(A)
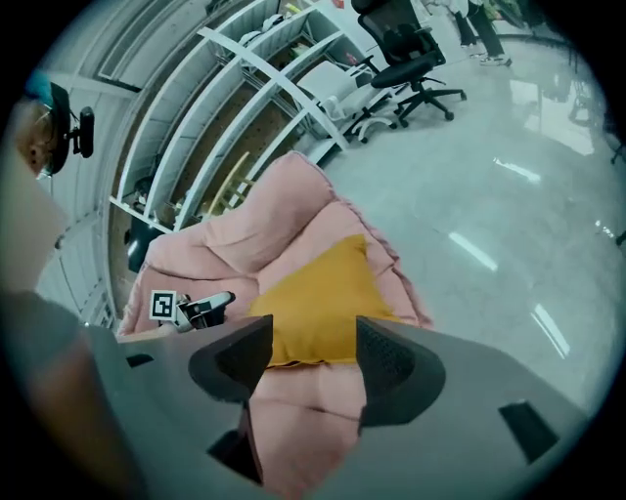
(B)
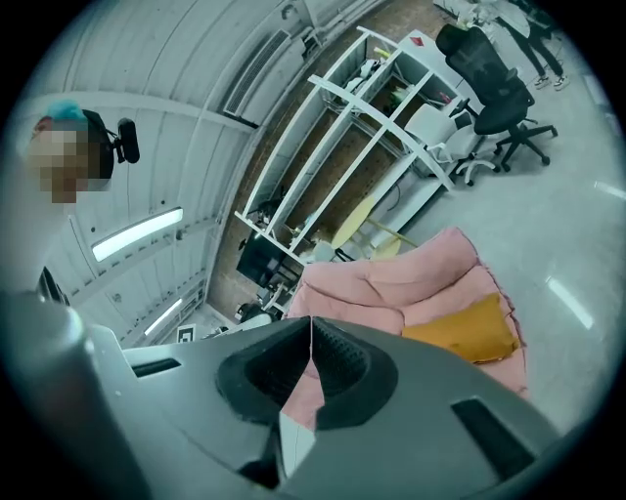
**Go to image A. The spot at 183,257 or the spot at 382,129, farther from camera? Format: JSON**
{"value": "spot at 382,129"}

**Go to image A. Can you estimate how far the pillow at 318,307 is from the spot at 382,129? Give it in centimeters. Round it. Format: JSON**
{"value_cm": 165}

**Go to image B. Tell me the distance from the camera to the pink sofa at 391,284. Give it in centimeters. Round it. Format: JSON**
{"value_cm": 53}

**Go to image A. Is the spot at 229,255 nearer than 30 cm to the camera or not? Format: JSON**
{"value": false}

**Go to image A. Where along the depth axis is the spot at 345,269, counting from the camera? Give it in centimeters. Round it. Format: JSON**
{"value_cm": 19}

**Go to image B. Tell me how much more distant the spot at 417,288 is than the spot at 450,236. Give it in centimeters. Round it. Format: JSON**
{"value_cm": 8}

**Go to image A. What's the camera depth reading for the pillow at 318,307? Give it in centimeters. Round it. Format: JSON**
{"value_cm": 18}

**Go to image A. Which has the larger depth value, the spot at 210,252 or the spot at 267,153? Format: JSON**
{"value": "spot at 267,153"}

